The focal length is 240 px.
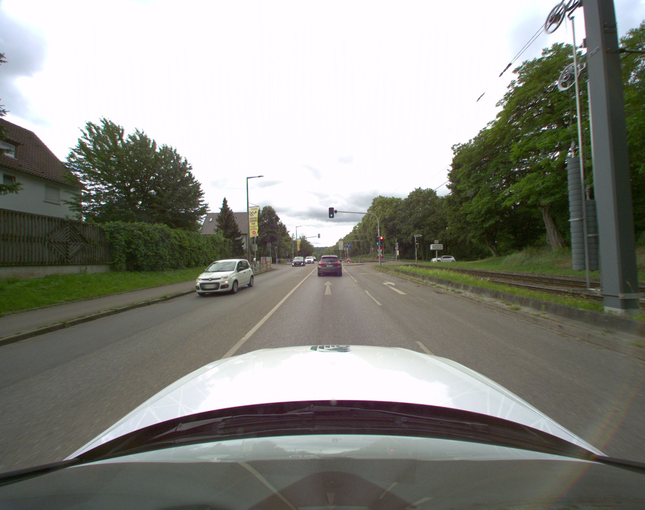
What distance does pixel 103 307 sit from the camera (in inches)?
309

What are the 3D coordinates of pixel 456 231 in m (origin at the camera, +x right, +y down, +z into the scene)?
(16.87, -2.85, 31.58)

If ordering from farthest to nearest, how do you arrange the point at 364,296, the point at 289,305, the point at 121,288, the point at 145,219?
the point at 145,219 > the point at 121,288 > the point at 364,296 > the point at 289,305

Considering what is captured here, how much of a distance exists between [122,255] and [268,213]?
37.1 m

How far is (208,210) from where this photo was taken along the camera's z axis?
860 inches

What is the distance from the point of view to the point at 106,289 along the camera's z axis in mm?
10345

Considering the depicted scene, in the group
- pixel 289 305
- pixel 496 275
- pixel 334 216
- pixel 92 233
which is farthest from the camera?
pixel 334 216

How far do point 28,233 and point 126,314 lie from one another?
6502 millimetres

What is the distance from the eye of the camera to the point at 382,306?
22.7 ft

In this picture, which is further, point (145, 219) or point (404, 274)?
point (145, 219)

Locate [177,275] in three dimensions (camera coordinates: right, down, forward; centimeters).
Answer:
(-1002, 143, 1622)

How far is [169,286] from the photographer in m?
13.2

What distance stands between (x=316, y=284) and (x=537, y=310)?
8.71 meters

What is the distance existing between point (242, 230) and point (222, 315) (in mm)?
54425

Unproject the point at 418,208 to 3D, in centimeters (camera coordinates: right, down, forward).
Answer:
(1710, -837, 4498)

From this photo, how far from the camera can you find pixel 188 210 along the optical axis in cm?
2250

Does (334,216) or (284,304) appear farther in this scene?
(334,216)

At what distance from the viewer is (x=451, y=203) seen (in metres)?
30.6

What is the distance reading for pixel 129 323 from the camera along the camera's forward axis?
20.5 ft

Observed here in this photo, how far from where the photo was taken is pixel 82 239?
450 inches

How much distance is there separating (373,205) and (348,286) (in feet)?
173

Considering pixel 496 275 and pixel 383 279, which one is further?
pixel 496 275

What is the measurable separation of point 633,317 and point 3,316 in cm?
1430
